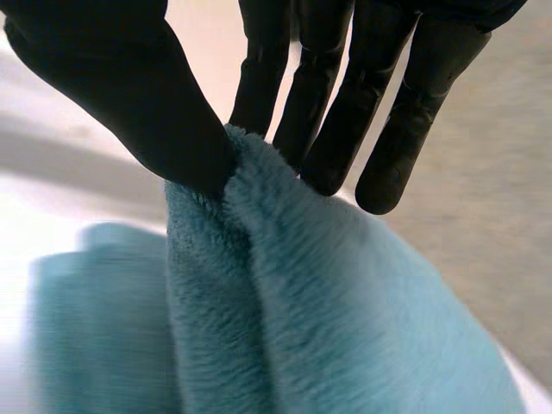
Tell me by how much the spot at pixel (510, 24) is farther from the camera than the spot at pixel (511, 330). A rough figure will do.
~9 centimeters.
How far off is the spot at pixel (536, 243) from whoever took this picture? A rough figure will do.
~52 centimeters.
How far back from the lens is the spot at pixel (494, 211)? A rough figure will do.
~57 centimeters.
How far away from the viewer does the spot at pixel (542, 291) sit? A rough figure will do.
~50 centimeters.
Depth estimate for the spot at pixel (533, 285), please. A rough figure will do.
~51 centimeters.
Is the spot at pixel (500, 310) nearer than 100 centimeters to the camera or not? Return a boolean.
True
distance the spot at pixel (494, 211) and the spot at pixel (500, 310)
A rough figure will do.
~16 centimeters.
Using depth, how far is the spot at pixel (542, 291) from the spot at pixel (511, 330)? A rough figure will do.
~8 centimeters.
